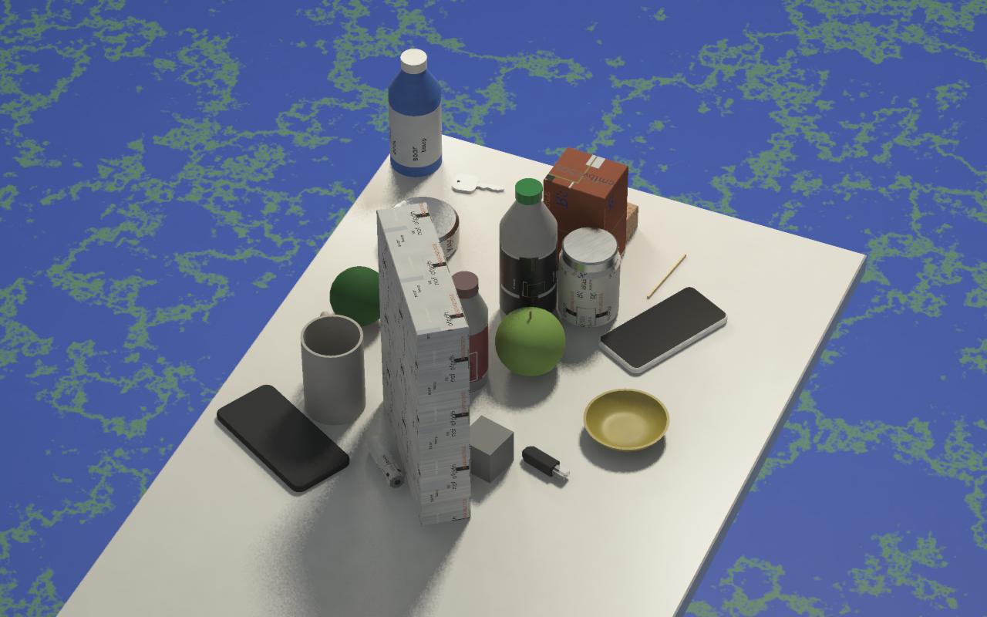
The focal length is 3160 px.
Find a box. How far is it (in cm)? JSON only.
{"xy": [425, 363], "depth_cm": 313.6}
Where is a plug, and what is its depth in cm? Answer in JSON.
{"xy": [544, 463], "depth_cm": 334.3}
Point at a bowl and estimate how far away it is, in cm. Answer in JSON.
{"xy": [626, 419], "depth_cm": 340.4}
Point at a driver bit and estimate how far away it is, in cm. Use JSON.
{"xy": [665, 277], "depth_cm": 357.2}
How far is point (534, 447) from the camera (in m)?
3.360
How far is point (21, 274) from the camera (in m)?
4.610
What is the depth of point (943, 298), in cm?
456.8
